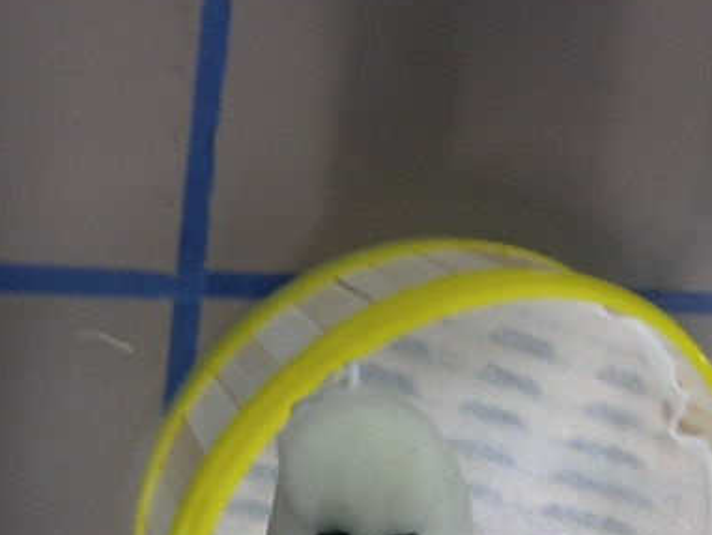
camera-nearest of the steamer at column 574, row 444 and the bun at column 372, row 470: the bun
the point at column 83, row 479 z distance from camera: 302 mm
camera-to-point at column 649, row 434 distance: 336 mm
the point at column 610, row 98 depth from viewpoint: 360 mm
farther object (the point at column 477, row 483 | the point at column 382, row 290): the point at column 477, row 483
